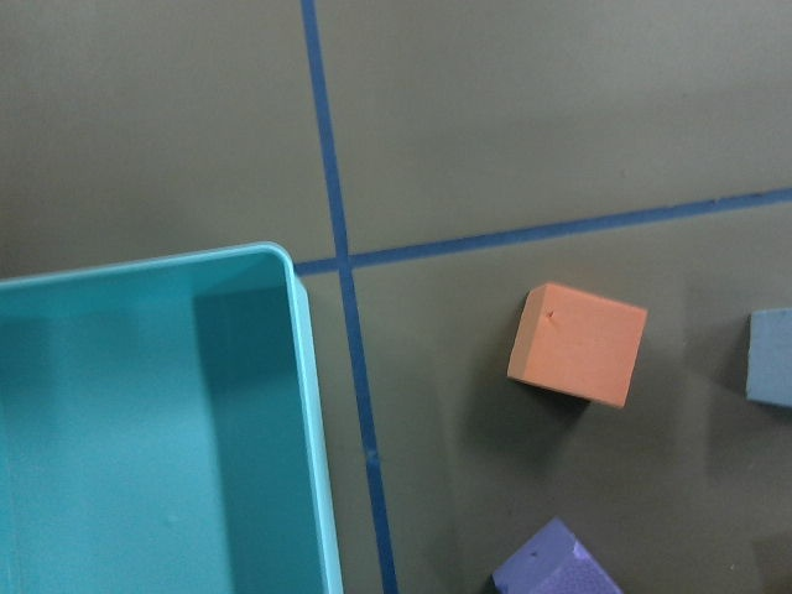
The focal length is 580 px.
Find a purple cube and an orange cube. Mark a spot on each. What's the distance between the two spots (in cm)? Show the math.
Purple cube: pixel (551, 563), depth ≈ 34.6 cm
Orange cube: pixel (578, 339), depth ≈ 34.5 cm
Offset across the image ≈ 13.6 cm
Depth offset = 34.6 - 34.5 = 0.1 cm
Total distance = sqrt(offset across the image^2 + depth offset^2) = sqrt(13.6^2 + 0.1^2) = 13.6 cm
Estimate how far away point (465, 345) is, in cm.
40.3
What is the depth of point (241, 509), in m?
0.396
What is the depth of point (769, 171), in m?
0.410
